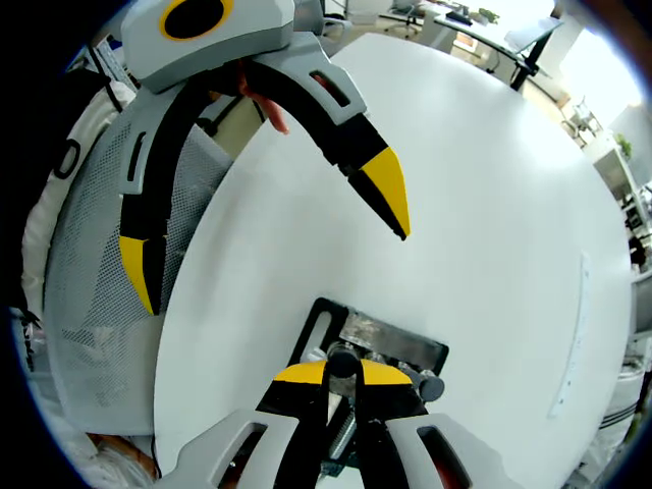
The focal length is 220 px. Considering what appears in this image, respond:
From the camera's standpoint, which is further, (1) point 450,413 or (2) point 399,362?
(1) point 450,413

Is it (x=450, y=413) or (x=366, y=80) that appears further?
(x=366, y=80)

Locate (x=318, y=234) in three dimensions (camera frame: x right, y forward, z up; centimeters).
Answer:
(-1.7, 20.9, 2.2)

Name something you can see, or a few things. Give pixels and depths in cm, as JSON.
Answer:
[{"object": "rubber stopper", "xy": [341, 359], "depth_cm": 11.6}]

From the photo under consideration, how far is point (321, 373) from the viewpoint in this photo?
0.284 feet

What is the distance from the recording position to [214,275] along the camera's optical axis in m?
0.201

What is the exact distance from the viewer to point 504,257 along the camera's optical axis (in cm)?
20.1

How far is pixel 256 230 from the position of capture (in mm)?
211

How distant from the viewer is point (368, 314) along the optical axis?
192 mm

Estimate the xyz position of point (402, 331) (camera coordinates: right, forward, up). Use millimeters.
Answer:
(50, 150, -55)

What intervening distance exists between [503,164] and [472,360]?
27.9cm

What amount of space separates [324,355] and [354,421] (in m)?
0.064

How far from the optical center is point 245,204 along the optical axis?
218 millimetres

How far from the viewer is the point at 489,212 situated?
0.700 ft

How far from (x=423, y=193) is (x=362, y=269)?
0.111m

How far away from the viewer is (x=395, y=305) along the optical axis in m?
0.193

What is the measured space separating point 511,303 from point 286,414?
0.261 meters

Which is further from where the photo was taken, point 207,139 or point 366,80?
point 366,80
